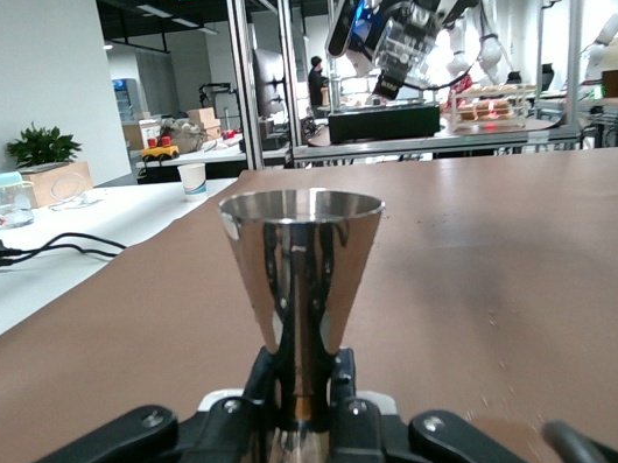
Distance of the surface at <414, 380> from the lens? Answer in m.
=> 0.342 m
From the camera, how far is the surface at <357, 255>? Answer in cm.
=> 11.4 cm
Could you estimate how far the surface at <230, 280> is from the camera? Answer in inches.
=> 22.9 in
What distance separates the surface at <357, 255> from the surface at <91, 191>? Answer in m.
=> 1.438 m
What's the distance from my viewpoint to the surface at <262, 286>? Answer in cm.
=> 11.6 cm
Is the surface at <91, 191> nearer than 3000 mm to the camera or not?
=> yes
